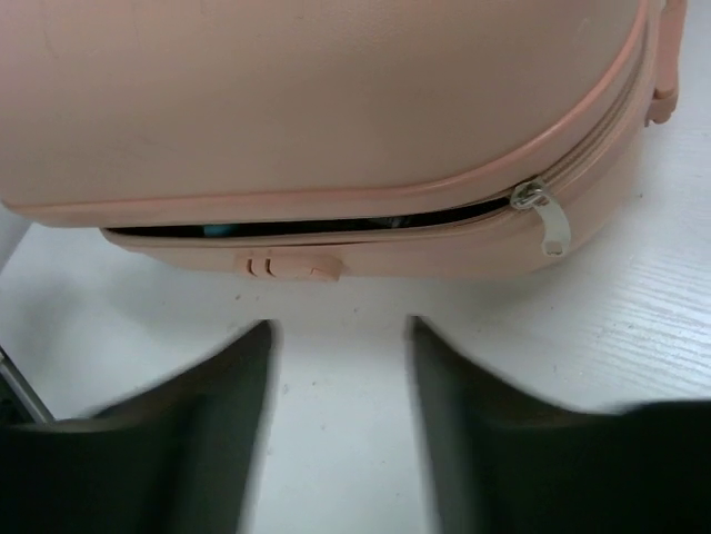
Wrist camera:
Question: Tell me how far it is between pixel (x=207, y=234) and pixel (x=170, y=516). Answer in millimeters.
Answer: 213 mm

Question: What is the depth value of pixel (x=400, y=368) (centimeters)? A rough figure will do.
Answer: 30 cm

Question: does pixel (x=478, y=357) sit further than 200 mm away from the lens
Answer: No

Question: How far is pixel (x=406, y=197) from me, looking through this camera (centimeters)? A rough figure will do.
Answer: 17 cm

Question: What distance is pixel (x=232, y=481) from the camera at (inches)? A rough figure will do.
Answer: 5 in

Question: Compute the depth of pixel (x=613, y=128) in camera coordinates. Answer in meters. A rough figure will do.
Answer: 0.15 m

